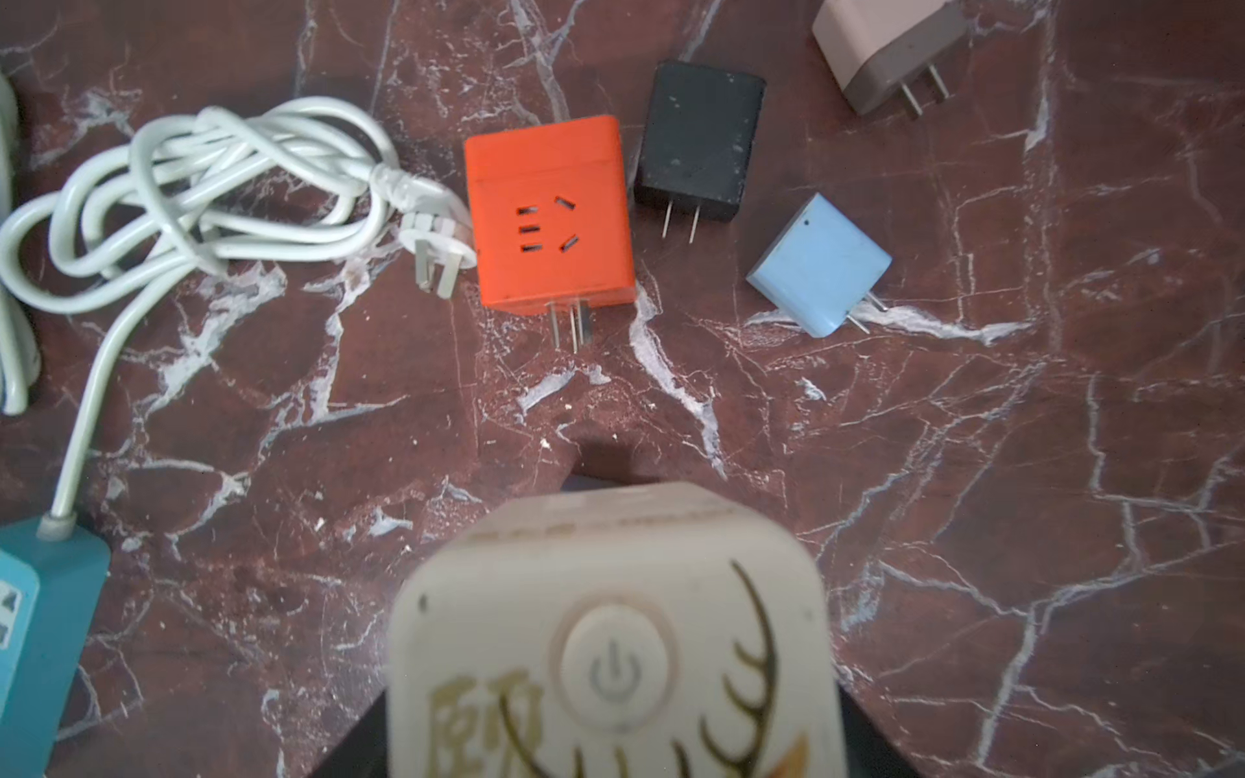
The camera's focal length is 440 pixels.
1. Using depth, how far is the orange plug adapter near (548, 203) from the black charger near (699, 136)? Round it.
Between the orange plug adapter near (548, 203) and the black charger near (699, 136), the distance is 3 in.
